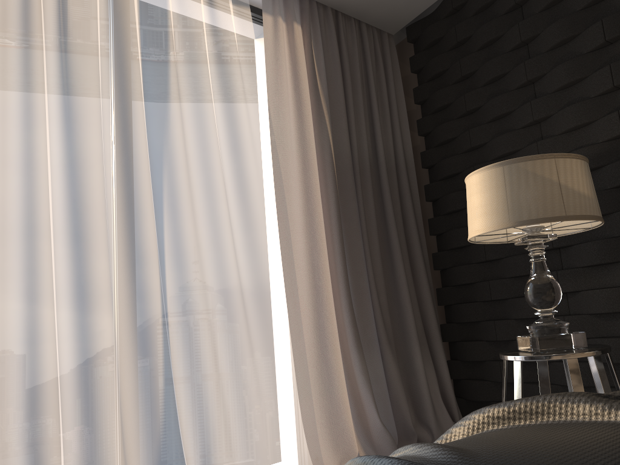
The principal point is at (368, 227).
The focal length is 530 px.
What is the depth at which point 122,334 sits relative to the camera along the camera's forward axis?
6.51ft

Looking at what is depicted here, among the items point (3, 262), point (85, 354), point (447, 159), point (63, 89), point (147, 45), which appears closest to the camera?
point (3, 262)

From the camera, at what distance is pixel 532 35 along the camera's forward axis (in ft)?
8.19

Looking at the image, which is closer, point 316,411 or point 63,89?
point 63,89

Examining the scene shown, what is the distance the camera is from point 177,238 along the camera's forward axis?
2156 millimetres

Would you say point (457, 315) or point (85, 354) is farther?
point (457, 315)

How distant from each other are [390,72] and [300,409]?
78.8 inches

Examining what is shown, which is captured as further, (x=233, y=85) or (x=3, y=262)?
(x=233, y=85)

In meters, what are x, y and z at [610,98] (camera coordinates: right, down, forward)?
(1.00, -0.53, 2.20)

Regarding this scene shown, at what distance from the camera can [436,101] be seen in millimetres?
3016

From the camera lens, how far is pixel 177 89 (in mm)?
2252

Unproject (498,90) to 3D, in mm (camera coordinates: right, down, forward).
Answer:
(659, -692, 2697)

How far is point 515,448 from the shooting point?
0.57 meters

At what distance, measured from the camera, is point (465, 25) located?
9.37 feet

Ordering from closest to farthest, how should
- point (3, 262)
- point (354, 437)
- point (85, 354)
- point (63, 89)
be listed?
point (3, 262) < point (85, 354) < point (63, 89) < point (354, 437)

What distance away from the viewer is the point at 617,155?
2173 mm

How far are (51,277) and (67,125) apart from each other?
0.57 meters

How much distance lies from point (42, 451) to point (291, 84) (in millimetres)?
1887

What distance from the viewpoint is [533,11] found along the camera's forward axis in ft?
8.26

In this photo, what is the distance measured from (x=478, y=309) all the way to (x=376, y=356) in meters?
0.59

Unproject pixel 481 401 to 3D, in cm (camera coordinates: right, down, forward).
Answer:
(58, 90, 275)

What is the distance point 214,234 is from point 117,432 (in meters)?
0.83

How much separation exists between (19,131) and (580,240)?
219 cm
